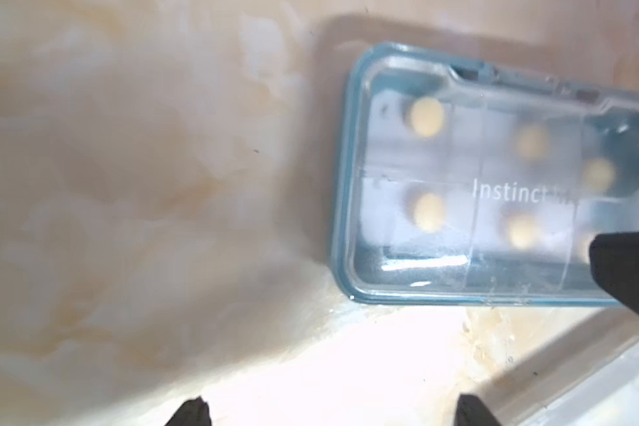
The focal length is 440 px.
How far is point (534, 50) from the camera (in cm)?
15.6
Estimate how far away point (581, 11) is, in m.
0.162
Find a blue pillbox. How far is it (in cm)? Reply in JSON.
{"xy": [496, 181], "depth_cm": 14.3}
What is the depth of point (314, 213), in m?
0.136
